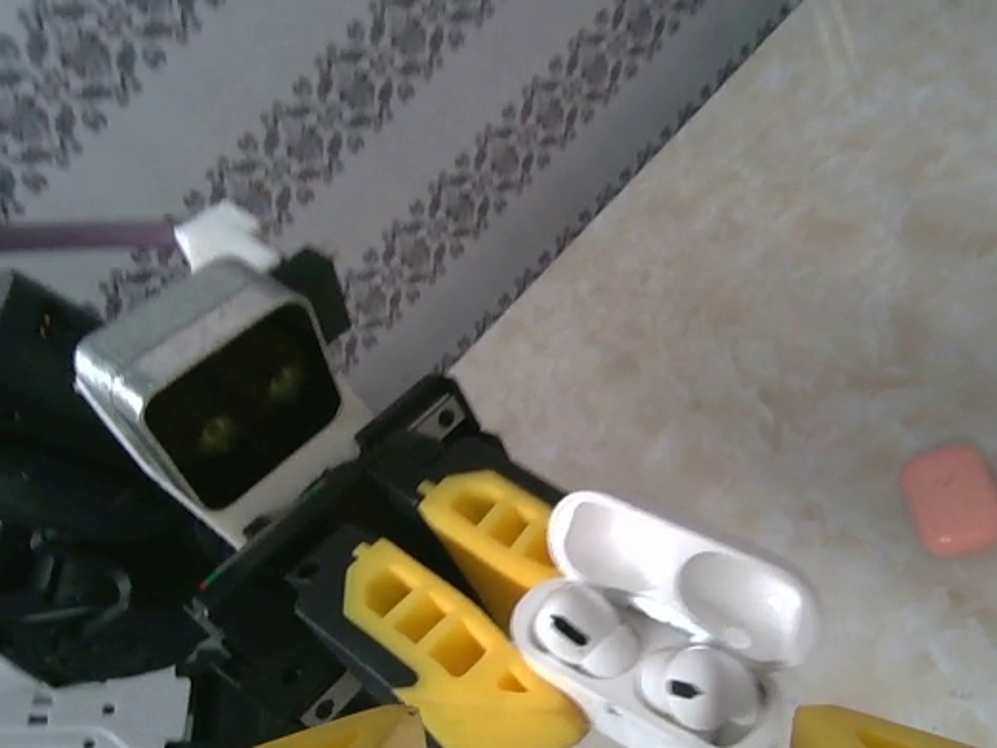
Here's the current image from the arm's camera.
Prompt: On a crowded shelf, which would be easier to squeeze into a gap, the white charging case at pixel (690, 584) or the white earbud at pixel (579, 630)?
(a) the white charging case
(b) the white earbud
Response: (b) the white earbud

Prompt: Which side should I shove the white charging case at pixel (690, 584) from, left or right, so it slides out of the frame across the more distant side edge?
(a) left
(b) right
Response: (b) right

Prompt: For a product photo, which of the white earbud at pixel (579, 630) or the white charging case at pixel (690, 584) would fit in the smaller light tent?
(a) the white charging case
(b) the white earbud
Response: (b) the white earbud

